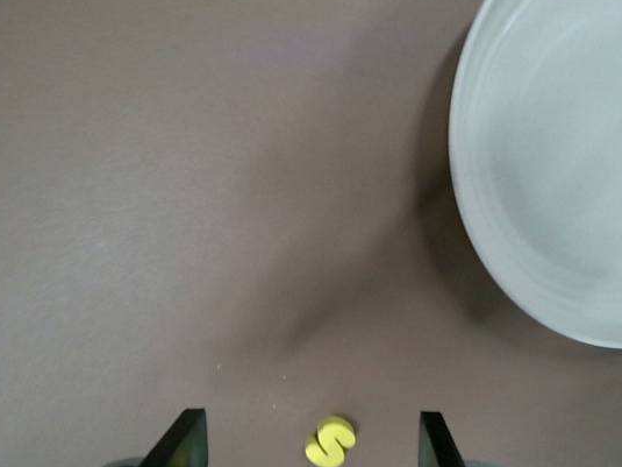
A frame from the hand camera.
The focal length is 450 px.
To line the gripper up with the beige plate @ (529, 264), it needs to move ten centimetres right.
In tool coordinates, the vertical delta from the gripper's pointing axis to the beige plate @ (529, 264) is five centimetres up.
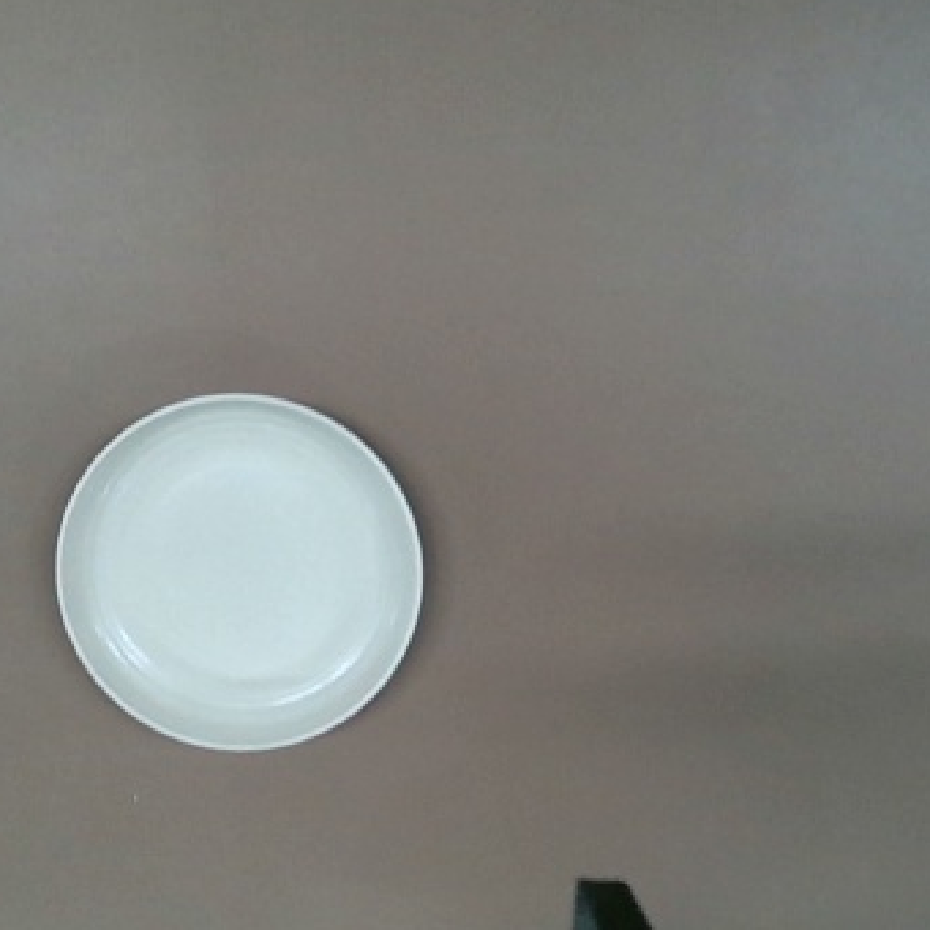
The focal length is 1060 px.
To line the gripper up with the beige plate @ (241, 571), it needs to move four centimetres left.
